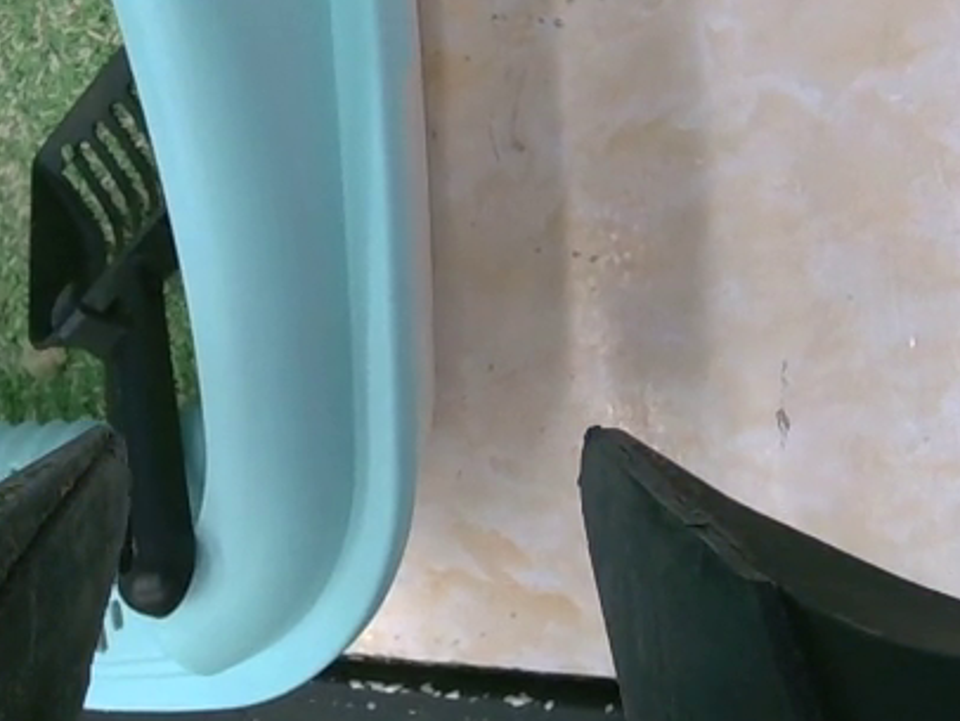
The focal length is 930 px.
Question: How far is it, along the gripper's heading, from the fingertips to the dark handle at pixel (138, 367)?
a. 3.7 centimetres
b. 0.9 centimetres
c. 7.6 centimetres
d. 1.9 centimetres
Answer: c

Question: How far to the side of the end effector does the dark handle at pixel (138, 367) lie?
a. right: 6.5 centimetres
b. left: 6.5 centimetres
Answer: b

